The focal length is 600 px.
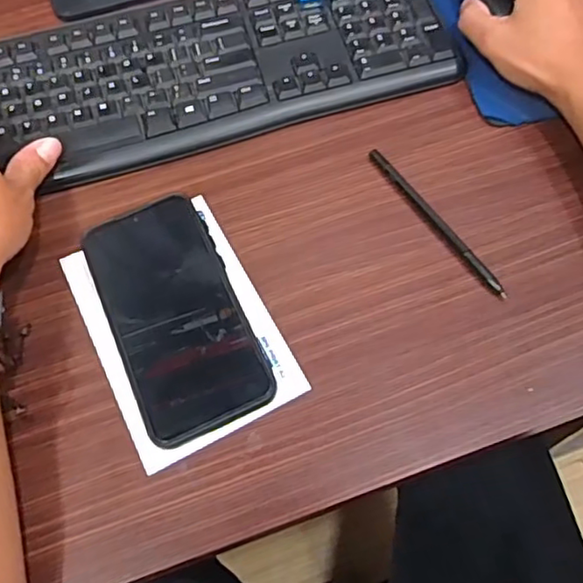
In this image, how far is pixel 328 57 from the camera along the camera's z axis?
1.516 feet

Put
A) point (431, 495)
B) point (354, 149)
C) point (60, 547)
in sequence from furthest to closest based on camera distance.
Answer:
point (431, 495)
point (354, 149)
point (60, 547)

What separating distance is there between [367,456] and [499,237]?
173 mm

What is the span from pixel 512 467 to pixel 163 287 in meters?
0.393

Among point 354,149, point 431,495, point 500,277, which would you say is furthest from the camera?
point 431,495

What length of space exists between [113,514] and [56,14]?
0.418m

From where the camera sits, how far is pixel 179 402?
35.1 cm

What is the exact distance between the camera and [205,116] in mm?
446

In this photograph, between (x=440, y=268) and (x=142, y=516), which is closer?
(x=142, y=516)

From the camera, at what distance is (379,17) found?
0.474 meters

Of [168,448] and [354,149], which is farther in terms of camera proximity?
[354,149]

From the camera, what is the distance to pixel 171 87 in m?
0.458

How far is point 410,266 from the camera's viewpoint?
1.313 feet

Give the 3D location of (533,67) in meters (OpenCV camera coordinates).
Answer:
(0.167, -0.154, 0.417)

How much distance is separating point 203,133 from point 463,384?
0.253m

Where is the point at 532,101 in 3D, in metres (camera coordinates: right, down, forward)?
(0.178, -0.140, 0.445)

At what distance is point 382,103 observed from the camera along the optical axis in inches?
17.97

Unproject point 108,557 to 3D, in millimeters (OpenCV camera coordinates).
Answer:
(-101, 147, 334)

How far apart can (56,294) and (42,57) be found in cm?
20.6

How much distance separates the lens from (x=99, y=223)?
414 mm

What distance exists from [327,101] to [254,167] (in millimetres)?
77

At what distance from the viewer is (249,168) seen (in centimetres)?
43.7

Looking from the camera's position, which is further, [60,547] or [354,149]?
[354,149]
